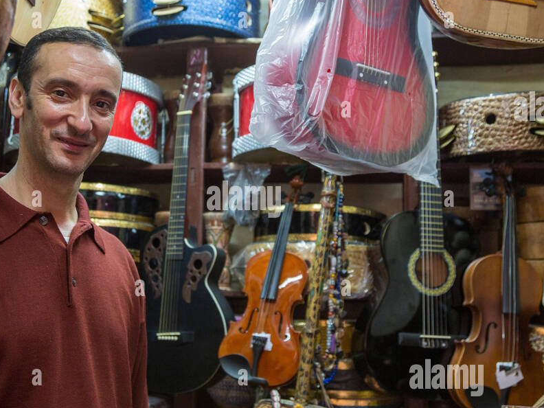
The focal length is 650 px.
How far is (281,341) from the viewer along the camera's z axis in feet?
8.29

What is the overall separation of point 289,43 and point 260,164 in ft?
5.09

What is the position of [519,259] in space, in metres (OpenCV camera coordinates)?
(0.97, 0.22, 2.59)

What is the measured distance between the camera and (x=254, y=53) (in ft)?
10.4

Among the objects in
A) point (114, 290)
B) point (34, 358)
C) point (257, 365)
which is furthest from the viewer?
point (257, 365)

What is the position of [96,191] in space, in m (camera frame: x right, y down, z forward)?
(-0.79, -0.05, 2.91)

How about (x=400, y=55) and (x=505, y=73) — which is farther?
(x=505, y=73)

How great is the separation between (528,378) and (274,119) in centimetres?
169

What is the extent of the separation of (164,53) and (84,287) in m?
2.19

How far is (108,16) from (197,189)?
3.23 feet

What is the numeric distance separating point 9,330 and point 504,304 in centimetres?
198

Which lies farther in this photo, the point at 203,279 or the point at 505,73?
the point at 505,73

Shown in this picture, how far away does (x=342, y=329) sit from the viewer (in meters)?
2.56

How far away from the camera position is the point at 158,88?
3150 mm

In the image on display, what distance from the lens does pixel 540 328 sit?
2.51 m

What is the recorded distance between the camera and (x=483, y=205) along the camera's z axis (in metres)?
2.83

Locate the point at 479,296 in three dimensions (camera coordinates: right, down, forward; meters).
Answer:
(0.80, 0.36, 2.51)

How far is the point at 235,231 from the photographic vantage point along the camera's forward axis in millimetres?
3433

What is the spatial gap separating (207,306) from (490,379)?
113cm

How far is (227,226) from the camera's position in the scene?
3.06 m

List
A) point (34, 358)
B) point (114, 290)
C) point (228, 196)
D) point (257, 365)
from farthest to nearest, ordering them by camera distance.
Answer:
1. point (228, 196)
2. point (257, 365)
3. point (114, 290)
4. point (34, 358)

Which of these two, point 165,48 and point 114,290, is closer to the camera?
point 114,290

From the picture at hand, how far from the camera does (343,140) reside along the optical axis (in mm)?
1428
